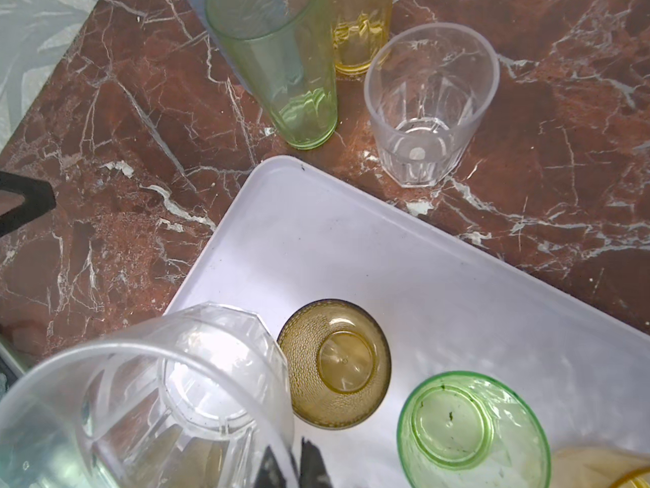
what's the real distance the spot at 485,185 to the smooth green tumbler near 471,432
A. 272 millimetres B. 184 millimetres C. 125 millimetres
B. 184 millimetres
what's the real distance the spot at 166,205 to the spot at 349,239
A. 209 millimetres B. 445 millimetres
A. 209 millimetres
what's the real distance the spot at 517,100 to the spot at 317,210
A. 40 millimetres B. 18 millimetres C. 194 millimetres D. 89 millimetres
C. 194 millimetres
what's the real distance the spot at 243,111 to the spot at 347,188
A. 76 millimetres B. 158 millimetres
B. 158 millimetres
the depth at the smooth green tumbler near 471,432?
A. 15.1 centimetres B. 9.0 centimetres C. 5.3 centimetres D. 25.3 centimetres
D. 25.3 centimetres
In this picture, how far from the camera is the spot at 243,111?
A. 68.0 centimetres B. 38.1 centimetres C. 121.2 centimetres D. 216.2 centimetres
B. 38.1 centimetres
